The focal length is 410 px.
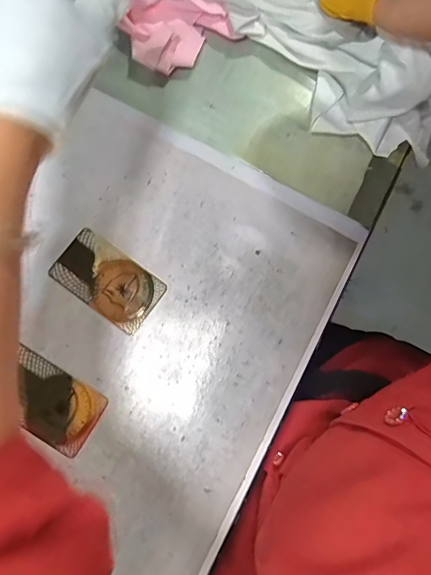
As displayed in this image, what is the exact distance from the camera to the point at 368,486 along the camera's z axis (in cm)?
18.5

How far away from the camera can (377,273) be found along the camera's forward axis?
3.872 ft

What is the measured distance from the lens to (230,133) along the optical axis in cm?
36.2

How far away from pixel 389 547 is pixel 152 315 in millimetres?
222

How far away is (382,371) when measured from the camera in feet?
1.306

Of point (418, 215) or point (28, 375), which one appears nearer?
point (28, 375)

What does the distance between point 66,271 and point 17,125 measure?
0.169m

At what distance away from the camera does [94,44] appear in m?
0.210

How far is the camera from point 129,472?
31.5cm

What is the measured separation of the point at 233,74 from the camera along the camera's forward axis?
0.375 meters

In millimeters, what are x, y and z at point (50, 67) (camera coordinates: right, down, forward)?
(-78, -105, 193)

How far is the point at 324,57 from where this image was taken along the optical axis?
355 millimetres

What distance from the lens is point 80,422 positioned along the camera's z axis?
32.2 cm

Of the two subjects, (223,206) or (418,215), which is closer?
(223,206)

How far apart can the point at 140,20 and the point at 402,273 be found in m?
1.029

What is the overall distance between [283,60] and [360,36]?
99 mm

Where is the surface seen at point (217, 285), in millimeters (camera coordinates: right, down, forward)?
(2, -2, 335)

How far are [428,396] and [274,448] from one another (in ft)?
0.679

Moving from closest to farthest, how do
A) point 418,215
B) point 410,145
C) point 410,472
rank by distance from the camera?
point 410,472 < point 410,145 < point 418,215

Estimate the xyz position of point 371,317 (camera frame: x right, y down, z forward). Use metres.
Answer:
(0.457, 0.084, 1.199)

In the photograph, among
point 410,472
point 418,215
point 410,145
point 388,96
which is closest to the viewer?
point 410,472

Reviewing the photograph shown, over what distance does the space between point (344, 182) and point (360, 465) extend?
0.790 feet

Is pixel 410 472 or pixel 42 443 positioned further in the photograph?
pixel 42 443
